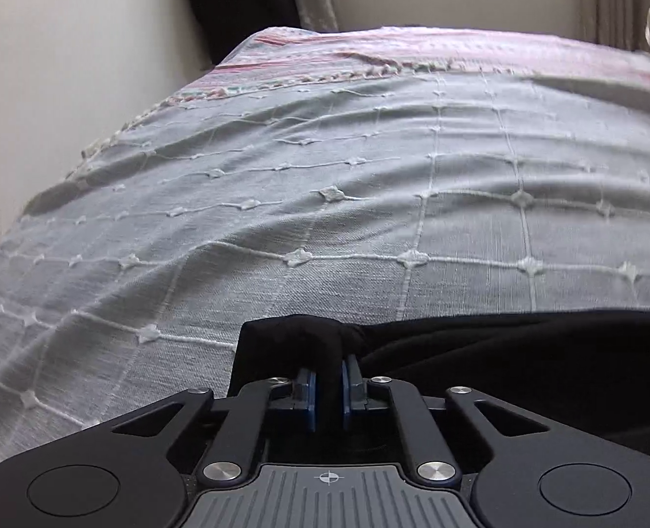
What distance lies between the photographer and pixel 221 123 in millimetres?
467

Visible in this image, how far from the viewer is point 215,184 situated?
0.334 metres

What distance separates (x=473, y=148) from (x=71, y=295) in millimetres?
360

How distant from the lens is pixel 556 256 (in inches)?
7.60

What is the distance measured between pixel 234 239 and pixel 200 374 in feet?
0.324

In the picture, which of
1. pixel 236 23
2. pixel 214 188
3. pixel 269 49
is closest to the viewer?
pixel 214 188

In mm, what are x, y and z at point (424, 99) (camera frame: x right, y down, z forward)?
(124, -208, 418)

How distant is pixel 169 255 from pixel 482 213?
0.220 metres

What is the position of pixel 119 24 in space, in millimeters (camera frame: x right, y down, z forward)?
(-820, -963, 1062)

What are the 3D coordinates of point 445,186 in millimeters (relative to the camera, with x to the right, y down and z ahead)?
(90, -59, 262)

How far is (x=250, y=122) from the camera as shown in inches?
17.76

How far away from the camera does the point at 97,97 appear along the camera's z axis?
3.477 ft

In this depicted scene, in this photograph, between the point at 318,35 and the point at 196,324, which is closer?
the point at 196,324

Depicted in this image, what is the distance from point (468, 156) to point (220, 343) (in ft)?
0.817

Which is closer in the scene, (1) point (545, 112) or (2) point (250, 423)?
(2) point (250, 423)

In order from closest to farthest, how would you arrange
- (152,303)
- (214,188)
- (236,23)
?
(152,303) → (214,188) → (236,23)

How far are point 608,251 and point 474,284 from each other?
0.104 meters

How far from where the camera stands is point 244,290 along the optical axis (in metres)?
0.213

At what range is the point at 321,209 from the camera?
26.1 centimetres

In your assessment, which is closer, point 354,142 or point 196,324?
point 196,324

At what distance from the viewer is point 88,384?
0.179 meters

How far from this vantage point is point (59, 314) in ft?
0.718

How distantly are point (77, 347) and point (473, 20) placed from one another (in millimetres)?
2144
